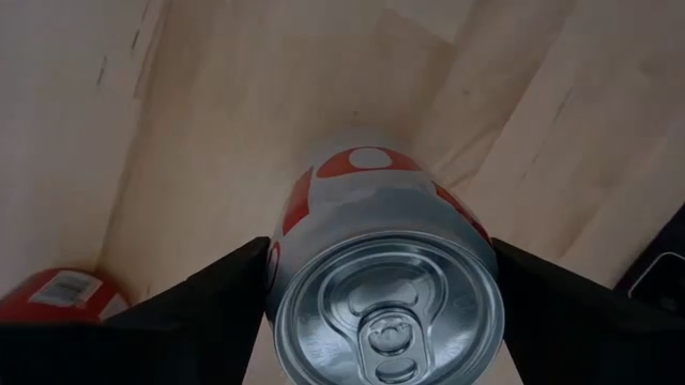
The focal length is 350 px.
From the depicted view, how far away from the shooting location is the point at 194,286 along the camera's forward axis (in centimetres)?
7.1

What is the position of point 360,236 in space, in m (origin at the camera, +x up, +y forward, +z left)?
(-0.009, 0.080, -0.004)

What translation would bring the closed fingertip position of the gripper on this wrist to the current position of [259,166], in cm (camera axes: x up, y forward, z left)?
(3.5, 8.3, 5.7)

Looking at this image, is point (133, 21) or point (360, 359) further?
point (133, 21)

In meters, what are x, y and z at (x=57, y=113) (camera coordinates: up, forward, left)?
(0.041, 0.171, 0.143)

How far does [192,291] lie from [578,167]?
0.24 m

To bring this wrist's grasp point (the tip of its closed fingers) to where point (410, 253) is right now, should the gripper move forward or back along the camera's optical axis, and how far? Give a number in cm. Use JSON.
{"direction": "back", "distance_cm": 2.7}

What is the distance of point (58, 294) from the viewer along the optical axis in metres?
0.17

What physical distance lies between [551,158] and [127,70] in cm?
24.2

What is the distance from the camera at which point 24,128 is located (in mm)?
171

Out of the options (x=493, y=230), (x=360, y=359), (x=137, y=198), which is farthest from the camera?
(x=493, y=230)

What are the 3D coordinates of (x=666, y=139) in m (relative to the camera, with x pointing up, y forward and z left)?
(0.036, 0.218, -0.204)

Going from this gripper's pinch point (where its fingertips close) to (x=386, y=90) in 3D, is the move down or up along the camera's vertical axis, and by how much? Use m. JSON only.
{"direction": "up", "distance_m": 0.076}

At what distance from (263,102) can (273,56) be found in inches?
0.92

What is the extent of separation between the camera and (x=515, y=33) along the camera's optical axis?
184 mm

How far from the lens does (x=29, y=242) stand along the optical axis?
0.19m

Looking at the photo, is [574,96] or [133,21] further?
[574,96]

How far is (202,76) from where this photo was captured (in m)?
0.17

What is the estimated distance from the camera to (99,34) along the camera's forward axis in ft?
0.53

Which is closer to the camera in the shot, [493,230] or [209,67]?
[209,67]

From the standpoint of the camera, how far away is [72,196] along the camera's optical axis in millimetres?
186

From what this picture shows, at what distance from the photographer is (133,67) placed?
0.17 metres

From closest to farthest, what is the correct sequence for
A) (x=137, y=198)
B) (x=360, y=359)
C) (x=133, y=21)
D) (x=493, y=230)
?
(x=360, y=359) < (x=133, y=21) < (x=137, y=198) < (x=493, y=230)

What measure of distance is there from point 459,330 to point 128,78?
0.18 meters

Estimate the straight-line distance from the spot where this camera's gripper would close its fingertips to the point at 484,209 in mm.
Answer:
136

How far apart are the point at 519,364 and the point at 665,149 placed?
22.5 centimetres
